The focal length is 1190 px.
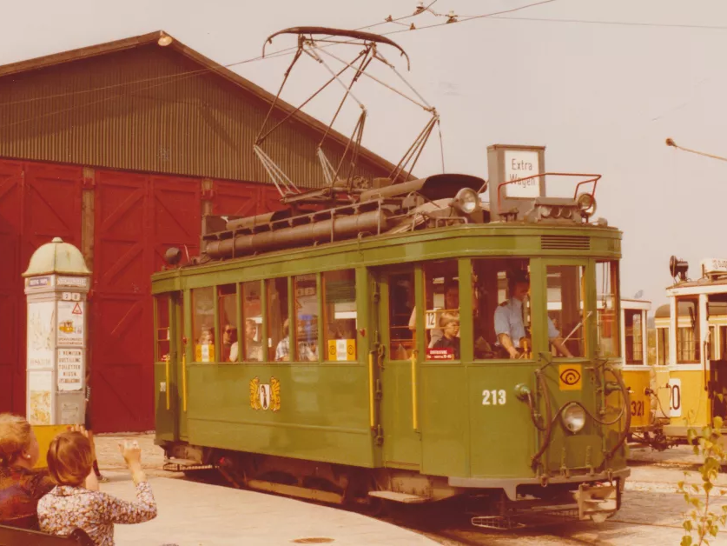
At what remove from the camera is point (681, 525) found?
1179cm

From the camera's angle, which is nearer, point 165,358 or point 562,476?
point 562,476

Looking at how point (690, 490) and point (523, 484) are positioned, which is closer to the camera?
point (523, 484)

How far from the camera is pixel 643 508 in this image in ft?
43.4

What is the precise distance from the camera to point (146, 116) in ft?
88.4

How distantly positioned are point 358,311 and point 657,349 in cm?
986

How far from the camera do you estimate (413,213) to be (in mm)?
11969

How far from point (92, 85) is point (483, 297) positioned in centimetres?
1714

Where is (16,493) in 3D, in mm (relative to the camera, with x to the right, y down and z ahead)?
(-1776, 1126, 6047)

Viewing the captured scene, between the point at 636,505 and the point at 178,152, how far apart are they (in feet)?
55.0

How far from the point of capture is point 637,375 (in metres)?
19.8

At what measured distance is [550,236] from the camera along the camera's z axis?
441 inches

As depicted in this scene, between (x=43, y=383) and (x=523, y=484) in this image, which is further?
(x=43, y=383)

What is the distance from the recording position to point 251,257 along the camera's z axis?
14342 millimetres

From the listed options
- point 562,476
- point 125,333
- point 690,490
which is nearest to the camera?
point 562,476

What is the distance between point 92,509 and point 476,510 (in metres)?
6.69

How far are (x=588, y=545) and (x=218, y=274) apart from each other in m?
6.43

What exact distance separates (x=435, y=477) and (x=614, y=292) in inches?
99.1

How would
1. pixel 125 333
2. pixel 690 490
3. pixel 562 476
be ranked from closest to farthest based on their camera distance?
pixel 562 476
pixel 690 490
pixel 125 333

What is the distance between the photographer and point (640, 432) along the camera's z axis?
19281 mm

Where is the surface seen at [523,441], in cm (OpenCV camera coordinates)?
(145, 153, 1079)

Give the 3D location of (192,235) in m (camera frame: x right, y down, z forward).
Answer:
(-4.00, -0.88, 27.70)

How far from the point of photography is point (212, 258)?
16.0 metres
